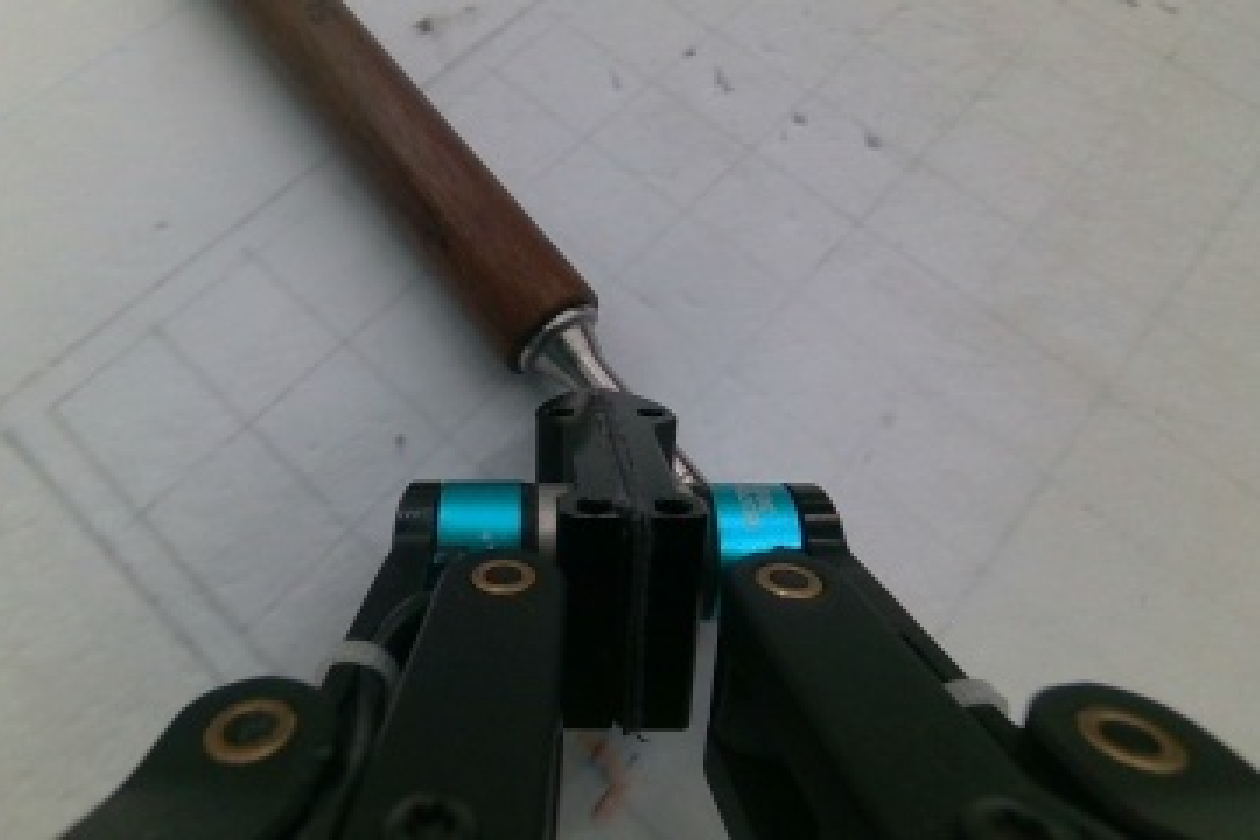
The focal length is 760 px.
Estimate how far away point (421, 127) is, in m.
0.123
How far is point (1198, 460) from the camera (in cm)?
11.8
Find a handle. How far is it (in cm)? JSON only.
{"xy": [414, 173], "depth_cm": 12.0}
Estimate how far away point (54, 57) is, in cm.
14.4
